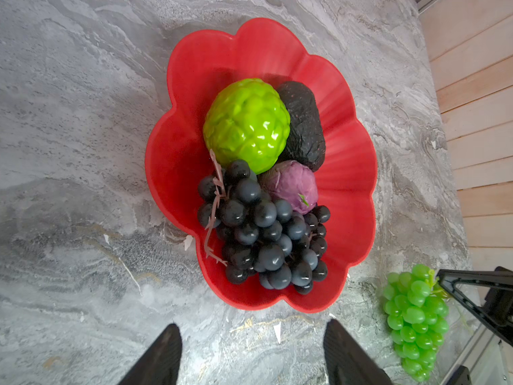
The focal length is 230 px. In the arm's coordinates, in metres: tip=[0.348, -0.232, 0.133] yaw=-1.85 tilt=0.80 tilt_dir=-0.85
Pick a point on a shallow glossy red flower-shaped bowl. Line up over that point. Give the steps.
Shallow glossy red flower-shaped bowl: at (250, 49)
Where the gripper would land: (182, 291)
Error right in the image ≈ 0.041 m
Error up in the image ≈ 0.205 m
Image right, in the arm's axes = (cos(yaw), sin(yaw)) = (cos(-1.85), sin(-1.85)) = (-0.276, -0.961)
Image up, in the arm's axes = (-sin(yaw), cos(yaw)) = (0.961, -0.276)
Move = error right × image right + error up × image up = 0.041 × (-0.276, -0.961) + 0.205 × (0.961, -0.276) = (0.186, -0.096) m
New position = tip + move = (0.348, -0.232) + (0.186, -0.096) = (0.534, -0.328) m
Distance to move = √(0.186² + (-0.096)²) = 0.209 m
Already lined up (within 0.02 m)? 0.209 ≥ 0.02, so no
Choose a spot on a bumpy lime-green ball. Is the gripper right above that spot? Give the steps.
Bumpy lime-green ball: at (245, 124)
Where the gripper would land: (182, 291)
Error right in the image ≈ 0.022 m
Error up in the image ≈ 0.118 m
Image right, in the arm's axes = (cos(yaw), sin(yaw)) = (cos(-1.85), sin(-1.85)) = (-0.276, -0.961)
Image up, in the arm's axes = (-sin(yaw), cos(yaw)) = (0.961, -0.276)
Move = error right × image right + error up × image up = 0.022 × (-0.276, -0.961) + 0.118 × (0.961, -0.276) = (0.107, -0.054) m
New position = tip + move = (0.348, -0.232) + (0.107, -0.054) = (0.455, -0.286) m
Distance to move = √(0.107² + (-0.054)²) = 0.120 m
Lined up (within 0.02 m)? 0.120 ≥ 0.02, so no
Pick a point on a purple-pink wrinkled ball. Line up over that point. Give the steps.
Purple-pink wrinkled ball: at (292, 185)
Where the gripper would land: (182, 291)
Error right in the image ≈ 0.079 m
Error up in the image ≈ 0.085 m
Image right, in the arm's axes = (cos(yaw), sin(yaw)) = (cos(-1.85), sin(-1.85)) = (-0.276, -0.961)
Image up, in the arm's axes = (-sin(yaw), cos(yaw)) = (0.961, -0.276)
Move = error right × image right + error up × image up = 0.079 × (-0.276, -0.961) + 0.085 × (0.961, -0.276) = (0.060, -0.099) m
New position = tip + move = (0.348, -0.232) + (0.060, -0.099) = (0.408, -0.331) m
Distance to move = √(0.060² + (-0.099)²) = 0.116 m
Already lined up (within 0.02 m)? 0.116 ≥ 0.02, so no
